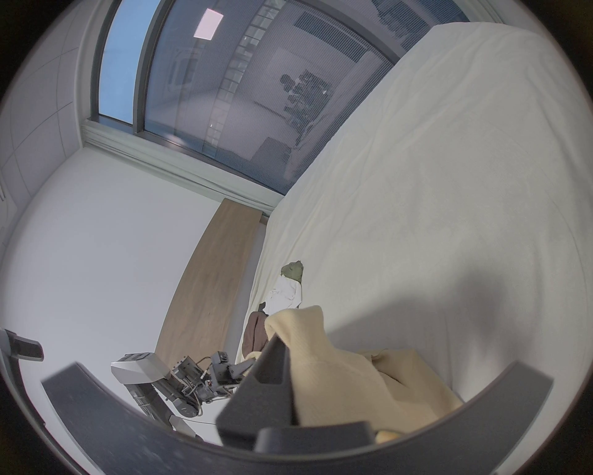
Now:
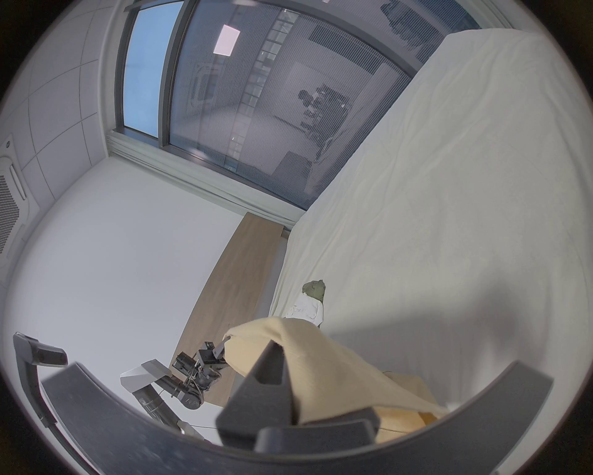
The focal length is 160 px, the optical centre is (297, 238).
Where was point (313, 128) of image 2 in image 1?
[294, 114]
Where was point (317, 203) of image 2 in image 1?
[295, 186]
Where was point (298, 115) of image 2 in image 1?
[278, 101]
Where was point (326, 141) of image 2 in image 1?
[306, 126]
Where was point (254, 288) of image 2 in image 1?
[233, 276]
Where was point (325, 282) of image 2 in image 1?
[303, 263]
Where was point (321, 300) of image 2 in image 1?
[299, 280]
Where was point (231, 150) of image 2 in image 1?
[209, 135]
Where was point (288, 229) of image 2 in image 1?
[267, 215]
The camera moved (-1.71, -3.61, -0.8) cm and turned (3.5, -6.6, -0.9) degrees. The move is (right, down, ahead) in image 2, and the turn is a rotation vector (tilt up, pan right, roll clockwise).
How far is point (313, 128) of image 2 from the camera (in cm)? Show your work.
Match in image 1: (294, 114)
Lens distortion: too large to triangulate
Depth by eye ~ 100.7 cm
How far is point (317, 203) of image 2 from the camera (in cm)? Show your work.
Match in image 1: (295, 186)
Lens distortion: small
Corrected for the turn = (295, 186) rotated by (-3.5, 6.6, 0.9) degrees = (314, 196)
Disparity in y = 196 - 203 = -7 px, too small to triangulate
Depth by eye ~ 114.3 cm
